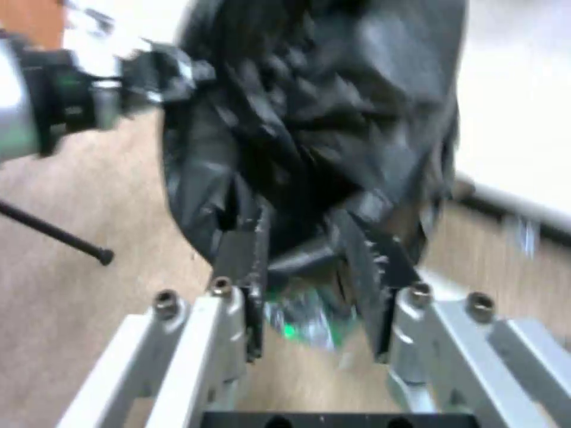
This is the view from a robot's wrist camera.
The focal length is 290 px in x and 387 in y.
Operator: Next, the distance between pixel <489, 251> and pixel <472, 249>. In cm, please. Round it. Spell it out.
Robot: three centimetres
Operator: Camera distance of pixel <128, 132> in cm? Round it. Spell it out.
Robot: one hundred eleven centimetres
Operator: Range to pixel <521, 205> in cm? Round it. Spell it out.
Robot: fifty-six centimetres
Operator: Which object has the greater depth, pixel <550, 132> or pixel <489, 251>?
Robot: pixel <489, 251>
Operator: Does pixel <472, 249> lie farther from the camera than pixel <485, 38>?
Robot: yep
